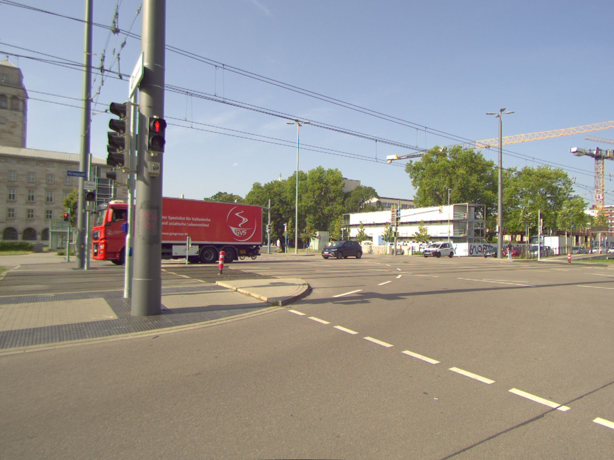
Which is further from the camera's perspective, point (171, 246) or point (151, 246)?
point (171, 246)

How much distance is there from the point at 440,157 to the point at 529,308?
7591 cm

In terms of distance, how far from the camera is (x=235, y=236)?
24.1m

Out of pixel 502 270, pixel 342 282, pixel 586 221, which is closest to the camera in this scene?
pixel 342 282

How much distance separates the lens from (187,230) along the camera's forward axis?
2211 cm

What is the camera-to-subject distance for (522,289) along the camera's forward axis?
10.6 m

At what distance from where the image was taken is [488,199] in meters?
77.7

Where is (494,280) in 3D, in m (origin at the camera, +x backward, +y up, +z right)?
(-12.57, -1.62, 6.20)

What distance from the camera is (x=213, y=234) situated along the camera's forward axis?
23243 millimetres

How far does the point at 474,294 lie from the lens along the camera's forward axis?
9.37m

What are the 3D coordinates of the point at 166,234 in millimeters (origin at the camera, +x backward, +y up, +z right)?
(-21240, -242, -7949)

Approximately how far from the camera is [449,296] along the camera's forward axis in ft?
29.3

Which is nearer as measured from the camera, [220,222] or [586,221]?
[220,222]

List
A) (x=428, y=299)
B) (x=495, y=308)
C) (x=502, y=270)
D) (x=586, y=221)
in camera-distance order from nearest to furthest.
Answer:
(x=495, y=308), (x=428, y=299), (x=502, y=270), (x=586, y=221)

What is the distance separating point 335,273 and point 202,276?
4.91m

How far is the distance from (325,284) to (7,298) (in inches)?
279

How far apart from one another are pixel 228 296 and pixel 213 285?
68.7 inches

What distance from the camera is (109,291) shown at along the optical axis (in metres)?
8.22

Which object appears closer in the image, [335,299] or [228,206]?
[335,299]

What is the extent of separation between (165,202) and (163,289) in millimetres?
13780

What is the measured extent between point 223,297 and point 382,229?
228ft

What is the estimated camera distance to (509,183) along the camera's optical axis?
79.2 meters

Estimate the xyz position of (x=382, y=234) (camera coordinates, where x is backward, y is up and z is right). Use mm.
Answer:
(-75156, -892, 14904)
